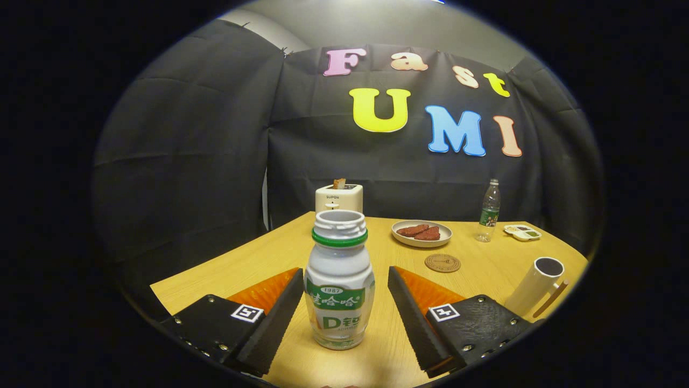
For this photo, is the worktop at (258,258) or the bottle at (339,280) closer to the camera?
the bottle
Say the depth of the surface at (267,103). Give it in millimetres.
738 millimetres
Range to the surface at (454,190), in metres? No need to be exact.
0.73 metres
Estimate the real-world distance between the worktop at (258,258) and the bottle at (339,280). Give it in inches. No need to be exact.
12 inches
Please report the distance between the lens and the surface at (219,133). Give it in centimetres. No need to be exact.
54 centimetres
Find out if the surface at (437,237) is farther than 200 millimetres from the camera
yes
